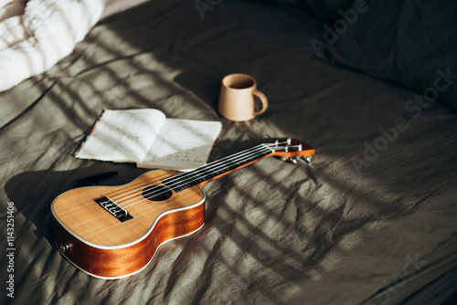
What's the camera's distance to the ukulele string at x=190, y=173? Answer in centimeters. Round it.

Roughly 129 cm.

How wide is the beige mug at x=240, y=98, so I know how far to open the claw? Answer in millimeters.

About 109 mm, judging by the image.

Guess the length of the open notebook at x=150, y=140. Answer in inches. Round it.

Roughly 11 in at its longest.

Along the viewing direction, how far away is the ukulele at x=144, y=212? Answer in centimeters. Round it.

Its depth is about 119 cm.

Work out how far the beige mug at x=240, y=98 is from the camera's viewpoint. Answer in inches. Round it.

Its depth is about 57 in.

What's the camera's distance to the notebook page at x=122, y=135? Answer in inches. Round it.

I'd say 56 in.

